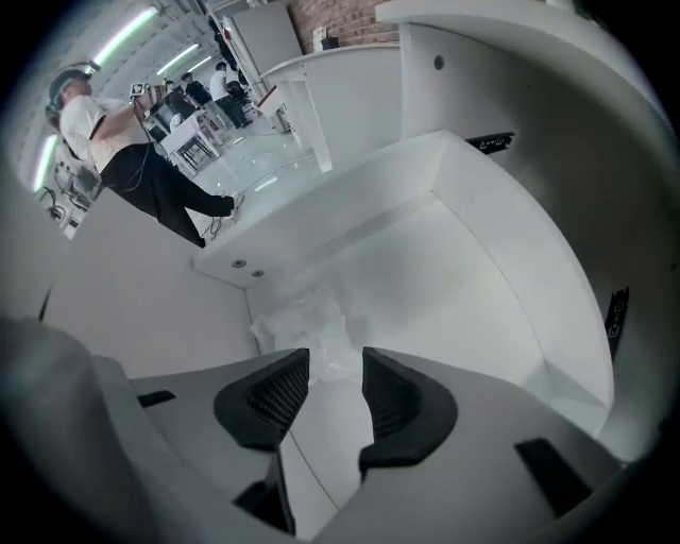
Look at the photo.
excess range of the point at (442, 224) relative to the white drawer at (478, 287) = 2.4 in.
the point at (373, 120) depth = 21.3 in.
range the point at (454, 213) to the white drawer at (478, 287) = 7.7 in.
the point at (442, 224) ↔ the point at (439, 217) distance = 0.9 in.
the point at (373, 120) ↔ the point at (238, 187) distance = 56.4 in.
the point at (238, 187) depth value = 53.4 in.
